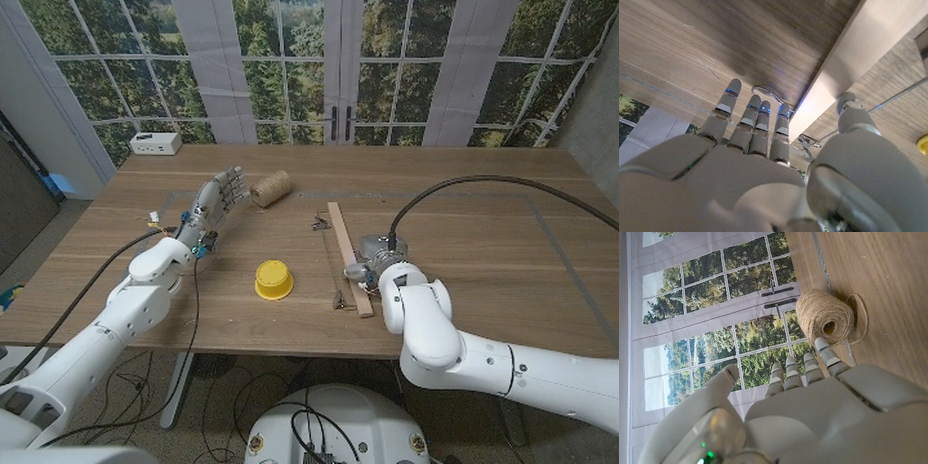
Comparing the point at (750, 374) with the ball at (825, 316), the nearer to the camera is the ball at (825, 316).
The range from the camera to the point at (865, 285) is 17.8cm.
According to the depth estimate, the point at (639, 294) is 63.8cm from the camera.
